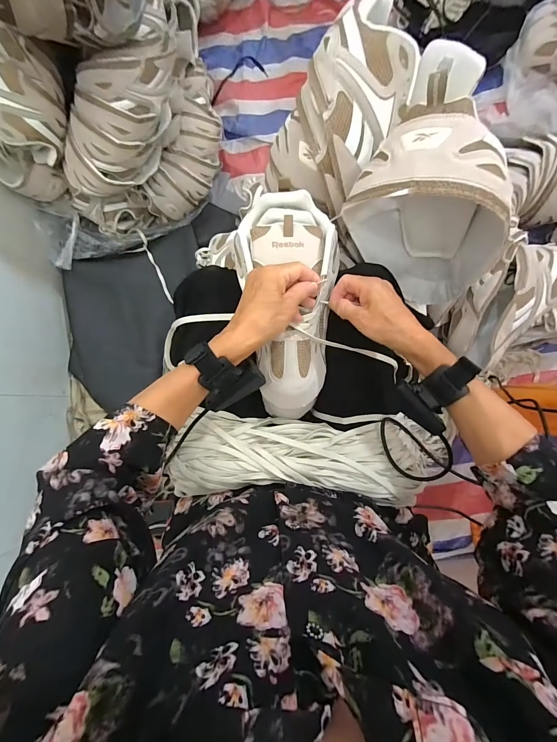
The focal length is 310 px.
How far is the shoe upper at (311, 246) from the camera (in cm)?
40.2
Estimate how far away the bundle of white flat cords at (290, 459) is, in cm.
42.7
